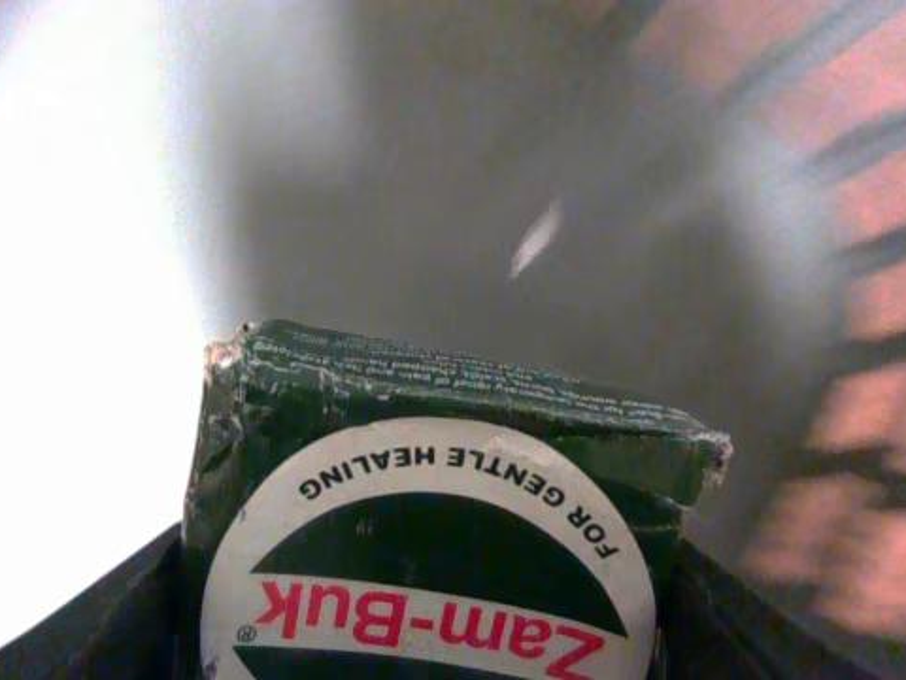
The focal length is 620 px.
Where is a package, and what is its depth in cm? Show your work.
Pixel: (438, 499)
Opposite edges: (188, 492), (672, 561)
Span in the image = sqrt((672 - 188)**2 + (561 - 492)**2) = 489 px
Actual span ~ 5.8 cm
Depth = focal length * actual span / span in the image = 620 * 5.8 / 489 = 7.4 cm
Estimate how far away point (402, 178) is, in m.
0.149
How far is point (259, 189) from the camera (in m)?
0.147
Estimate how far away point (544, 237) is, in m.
0.152
